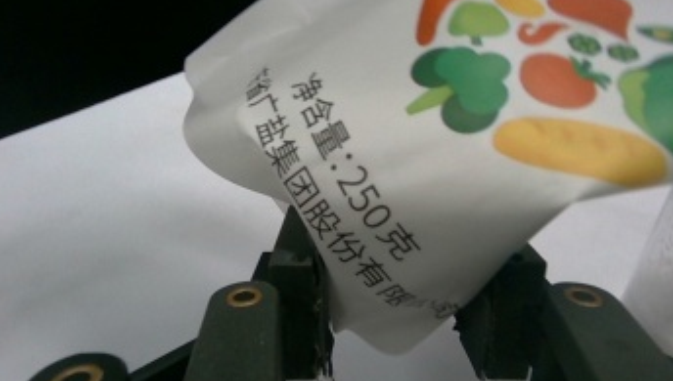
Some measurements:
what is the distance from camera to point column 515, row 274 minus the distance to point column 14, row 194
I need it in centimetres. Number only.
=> -19.5
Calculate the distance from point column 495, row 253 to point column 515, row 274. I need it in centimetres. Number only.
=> 0.8
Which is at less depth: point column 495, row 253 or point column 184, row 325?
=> point column 495, row 253
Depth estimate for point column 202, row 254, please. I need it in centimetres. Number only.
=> 20.8
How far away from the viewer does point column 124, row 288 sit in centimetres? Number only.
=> 19.3
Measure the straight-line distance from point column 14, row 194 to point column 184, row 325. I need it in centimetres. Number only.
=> 17.6
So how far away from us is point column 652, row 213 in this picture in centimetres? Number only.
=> 20.6
